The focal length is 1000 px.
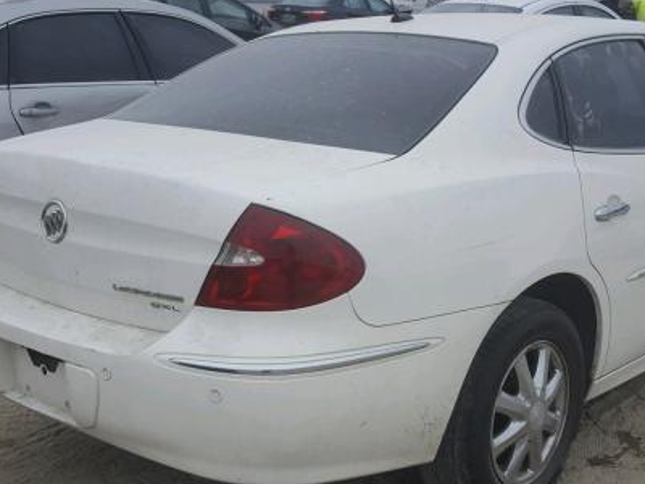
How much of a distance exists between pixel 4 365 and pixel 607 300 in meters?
1.88

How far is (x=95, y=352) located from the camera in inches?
105

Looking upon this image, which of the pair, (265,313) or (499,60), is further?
(499,60)

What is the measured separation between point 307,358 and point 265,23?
13347 mm

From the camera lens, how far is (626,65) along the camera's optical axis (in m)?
3.72

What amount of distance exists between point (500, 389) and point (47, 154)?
151cm

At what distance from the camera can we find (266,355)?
2.48 meters

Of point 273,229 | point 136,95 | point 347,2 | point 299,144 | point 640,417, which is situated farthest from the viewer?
point 347,2

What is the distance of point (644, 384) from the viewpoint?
4.22 m

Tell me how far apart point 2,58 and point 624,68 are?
3345 mm

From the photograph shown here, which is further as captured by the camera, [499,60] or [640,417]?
[640,417]

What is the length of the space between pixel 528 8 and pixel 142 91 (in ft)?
15.4

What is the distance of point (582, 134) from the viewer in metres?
3.33

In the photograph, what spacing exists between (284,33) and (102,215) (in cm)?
160

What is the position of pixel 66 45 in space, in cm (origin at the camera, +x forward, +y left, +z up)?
(574, 145, 111)

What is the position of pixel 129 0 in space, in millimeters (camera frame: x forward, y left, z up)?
(6147, 1173, 1470)

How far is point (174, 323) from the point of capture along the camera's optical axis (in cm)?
262

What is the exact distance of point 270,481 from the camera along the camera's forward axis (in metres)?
2.58

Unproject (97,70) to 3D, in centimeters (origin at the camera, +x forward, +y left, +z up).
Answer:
(583, 129, 99)

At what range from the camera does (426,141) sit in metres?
2.92

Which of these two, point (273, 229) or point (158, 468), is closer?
point (273, 229)

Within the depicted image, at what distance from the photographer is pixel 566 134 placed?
128 inches

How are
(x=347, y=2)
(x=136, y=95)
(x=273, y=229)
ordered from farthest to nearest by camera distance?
(x=347, y=2) → (x=136, y=95) → (x=273, y=229)
